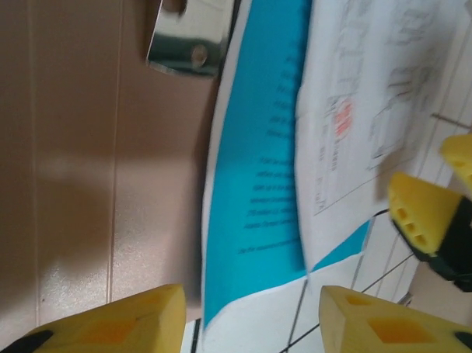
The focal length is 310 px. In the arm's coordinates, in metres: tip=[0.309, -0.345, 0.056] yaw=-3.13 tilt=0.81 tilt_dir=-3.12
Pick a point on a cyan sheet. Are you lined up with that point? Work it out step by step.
Cyan sheet: at (260, 155)
Going straight down, the gripper lands at: (170, 240)
Gap right in the picture ≈ 0.048 m
Gap up in the picture ≈ 0.024 m
Picture right, in the arm's axes = (cos(yaw), sin(yaw)) = (cos(-3.13), sin(-3.13)) = (-1.000, -0.012)
Picture up, in the arm's axes = (-sin(yaw), cos(yaw)) = (0.012, -1.000)
Move = gap right × picture right + gap up × picture up = 0.048 × (-1.000, -0.012) + 0.024 × (0.012, -1.000) = (-0.048, -0.025) m
Goal = tip + move = (0.309, -0.345) + (-0.048, -0.025) = (0.261, -0.370) m
Distance to move = √((-0.048)² + (-0.025)²) = 0.054 m
Lined up (within 0.02 m)? 0.054 ≥ 0.02, so no
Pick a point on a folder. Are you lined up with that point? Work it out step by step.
Folder: at (78, 155)
Going straight down, the gripper lands at: (170, 240)
Gap right in the picture ≈ -0.025 m
Gap up in the picture ≈ 0.042 m
Picture right, in the arm's axes = (cos(yaw), sin(yaw)) = (cos(-3.13), sin(-3.13)) = (-1.000, -0.012)
Picture up, in the arm's axes = (-sin(yaw), cos(yaw)) = (0.012, -1.000)
Move = gap right × picture right + gap up × picture up = -0.025 × (-1.000, -0.012) + 0.042 × (0.012, -1.000) = (0.026, -0.042) m
Goal = tip + move = (0.309, -0.345) + (0.026, -0.042) = (0.335, -0.387) m
Distance to move = √(0.026² + (-0.042)²) = 0.049 m
Lined up (within 0.02 m)? 0.049 ≥ 0.02, so no
